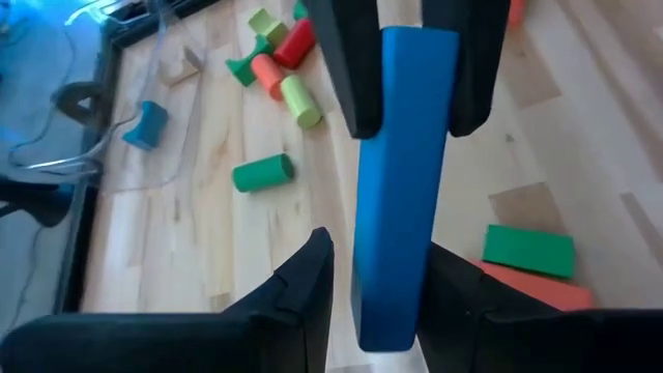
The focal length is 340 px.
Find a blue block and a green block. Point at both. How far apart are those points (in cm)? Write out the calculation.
Blue block: pixel (401, 154), depth ~ 6.9 cm
Green block: pixel (537, 252), depth ~ 25.1 cm
Gap in the image plane ~ 14.9 cm
Depth gap = 25.1 - 6.9 = 18.2 cm
Total distance = sqrt(gap in the image plane**2 + depth gap**2) = sqrt(14.9**2 + 18.2**2) = 23.5 cm
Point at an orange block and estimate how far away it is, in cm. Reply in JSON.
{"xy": [563, 295], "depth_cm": 23.5}
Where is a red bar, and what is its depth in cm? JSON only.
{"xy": [291, 52], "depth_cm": 41.3}
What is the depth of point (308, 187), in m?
0.36
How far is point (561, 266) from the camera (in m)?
0.24
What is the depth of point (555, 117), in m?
0.29
